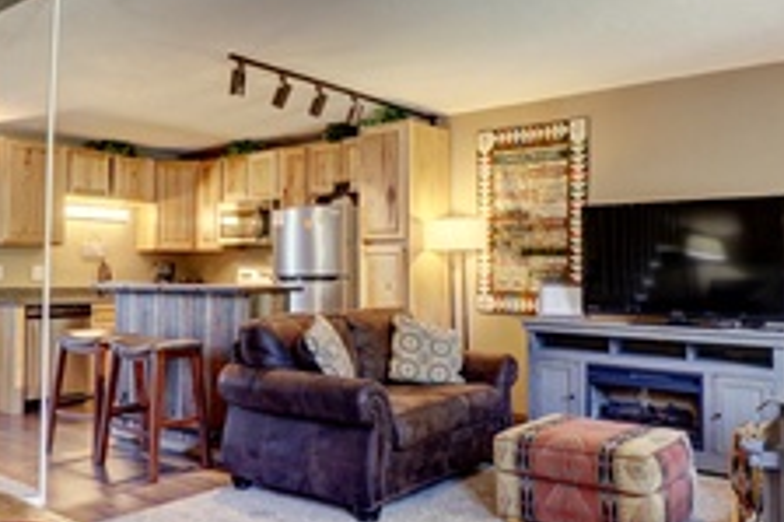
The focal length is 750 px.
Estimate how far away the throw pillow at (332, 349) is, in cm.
384.8
